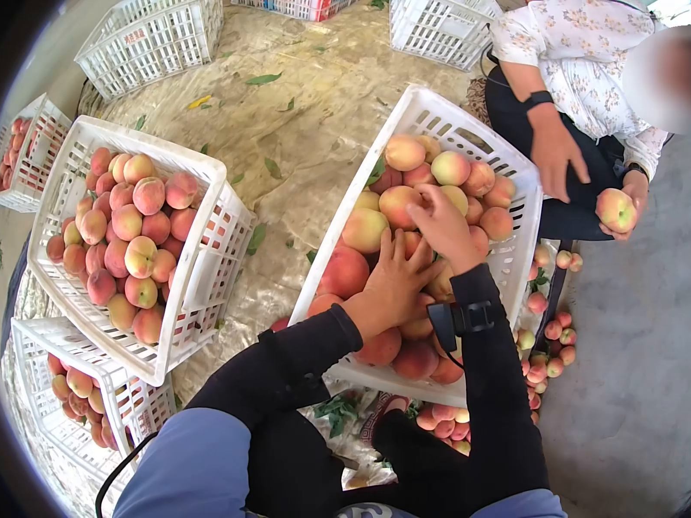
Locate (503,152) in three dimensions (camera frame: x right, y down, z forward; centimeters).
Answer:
(31.7, -22.1, 43.8)

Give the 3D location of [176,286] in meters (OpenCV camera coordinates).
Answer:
(-0.235, 0.037, 0.309)

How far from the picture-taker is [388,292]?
0.34 meters

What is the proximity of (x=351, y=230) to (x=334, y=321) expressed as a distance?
0.17 meters

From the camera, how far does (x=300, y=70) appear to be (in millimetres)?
682

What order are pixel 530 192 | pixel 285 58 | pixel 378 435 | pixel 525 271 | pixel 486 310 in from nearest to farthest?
pixel 486 310 → pixel 525 271 → pixel 530 192 → pixel 378 435 → pixel 285 58

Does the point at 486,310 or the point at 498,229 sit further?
the point at 498,229

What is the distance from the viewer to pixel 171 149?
1.048ft

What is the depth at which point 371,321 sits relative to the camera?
32.3 cm

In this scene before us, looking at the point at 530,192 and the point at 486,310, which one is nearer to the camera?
the point at 486,310

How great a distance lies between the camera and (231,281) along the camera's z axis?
23.36 inches

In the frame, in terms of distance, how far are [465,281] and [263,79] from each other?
0.79 m

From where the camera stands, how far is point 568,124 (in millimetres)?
375

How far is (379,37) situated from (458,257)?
0.92 metres

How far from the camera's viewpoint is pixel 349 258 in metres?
0.40

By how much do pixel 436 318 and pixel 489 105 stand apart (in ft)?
1.94

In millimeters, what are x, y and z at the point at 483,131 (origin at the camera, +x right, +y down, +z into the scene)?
(260, -250, 419)

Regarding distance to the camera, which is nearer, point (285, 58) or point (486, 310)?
point (486, 310)

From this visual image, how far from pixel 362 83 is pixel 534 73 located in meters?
0.55

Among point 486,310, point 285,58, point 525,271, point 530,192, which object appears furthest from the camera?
point 285,58

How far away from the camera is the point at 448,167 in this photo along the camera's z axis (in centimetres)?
44.1

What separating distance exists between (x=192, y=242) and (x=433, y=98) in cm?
46.5

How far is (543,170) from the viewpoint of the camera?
0.34 metres
